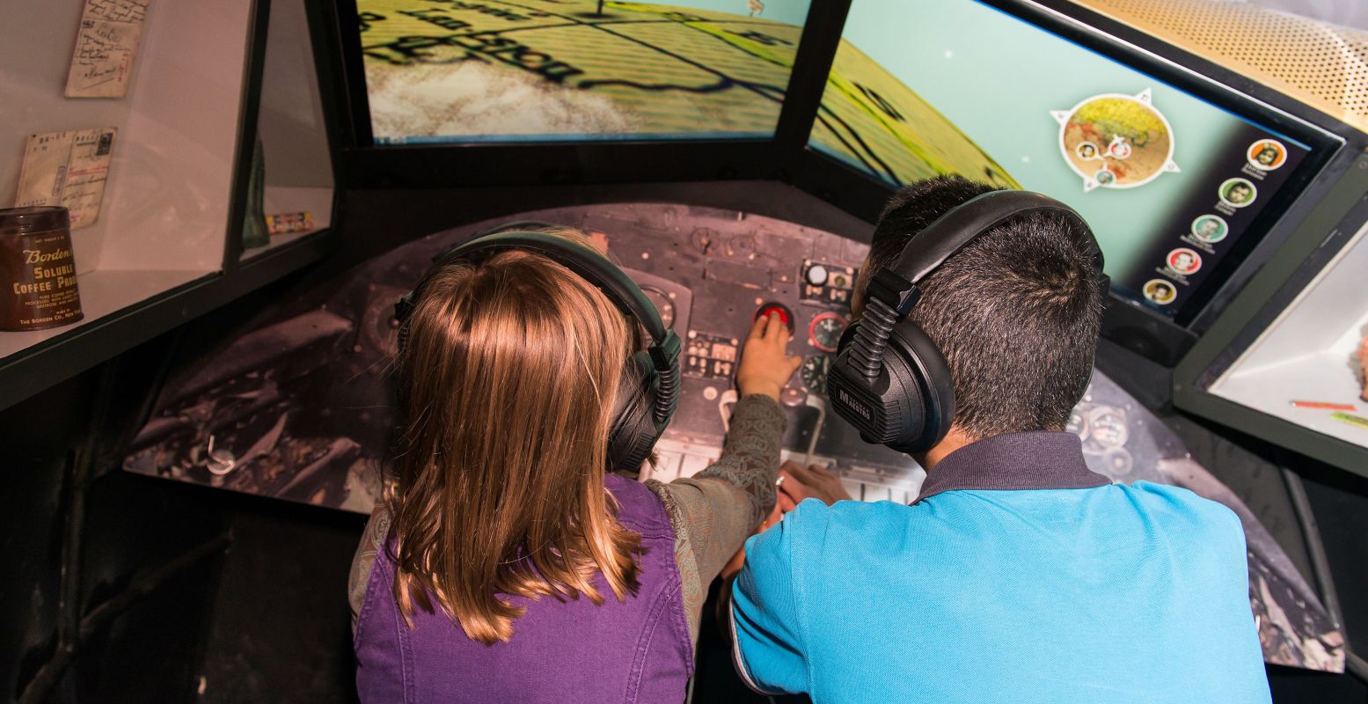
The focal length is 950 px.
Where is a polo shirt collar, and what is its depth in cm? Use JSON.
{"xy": [1014, 465], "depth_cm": 64.8}
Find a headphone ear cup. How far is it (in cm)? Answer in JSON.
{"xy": [919, 386], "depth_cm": 65.0}
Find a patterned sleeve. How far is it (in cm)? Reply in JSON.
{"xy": [724, 499], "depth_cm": 79.5}
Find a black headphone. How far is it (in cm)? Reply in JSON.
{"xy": [640, 371], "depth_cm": 70.8}
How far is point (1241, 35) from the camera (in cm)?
84.4
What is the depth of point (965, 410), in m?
0.672
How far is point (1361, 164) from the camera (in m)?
0.841
